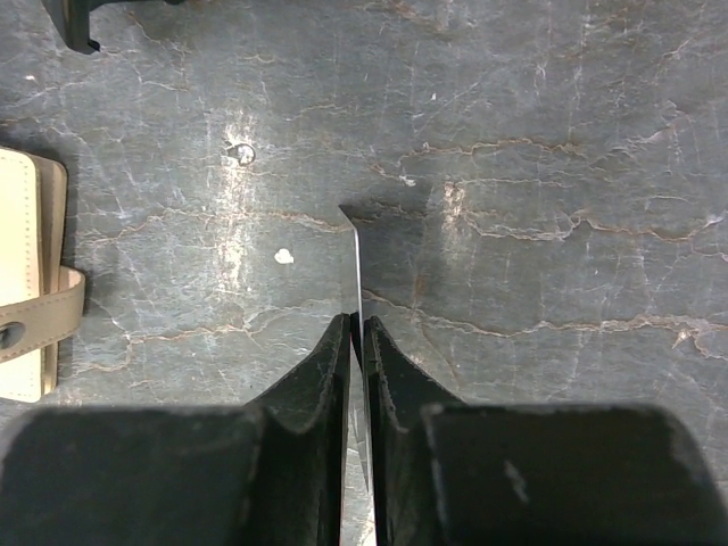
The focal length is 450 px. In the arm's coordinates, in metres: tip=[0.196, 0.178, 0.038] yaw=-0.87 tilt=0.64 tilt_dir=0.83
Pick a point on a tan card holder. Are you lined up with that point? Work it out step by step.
Tan card holder: pixel (39, 321)
Going straight down, the gripper lands at: (362, 302)
Error right in the picture: about -0.114 m
Error up in the picture: about 0.000 m
Picture right, in the arm's axes = (cos(yaw), sin(yaw)) = (cos(-0.87), sin(-0.87)) = (0.645, -0.764)
Picture up, in the arm's axes = (-sin(yaw), cos(yaw)) = (0.764, 0.645)
Move = error right * picture right + error up * picture up = -0.114 * (0.645, -0.764) + 0.000 * (0.764, 0.645) = (-0.074, 0.087) m
Target = tip + move = (0.196, 0.178) + (-0.074, 0.087) = (0.122, 0.265) m
Length of the move = sqrt((-0.074)^2 + 0.087^2) = 0.114 m
Lined up (within 0.02 m)? 0.114 >= 0.02, so no
